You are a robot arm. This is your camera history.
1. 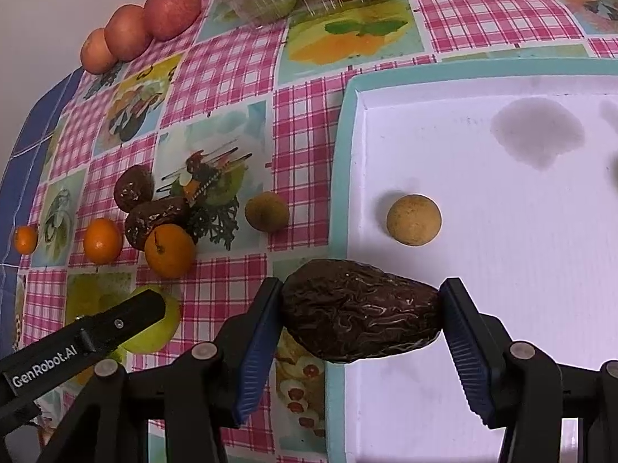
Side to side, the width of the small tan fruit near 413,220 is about 0.027 m.
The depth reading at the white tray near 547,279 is 0.152 m.
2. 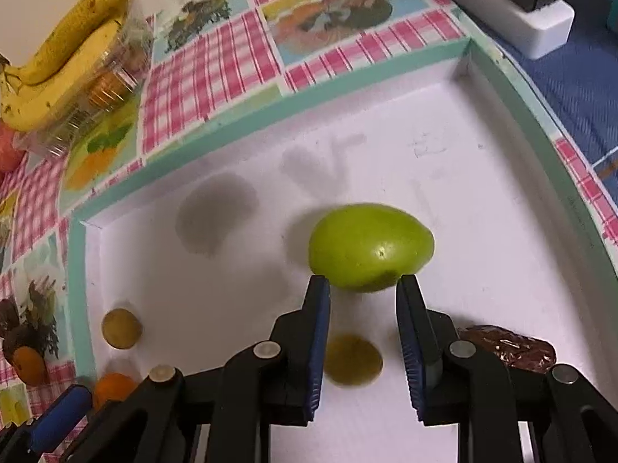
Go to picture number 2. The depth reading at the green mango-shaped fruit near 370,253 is 0.132 m.
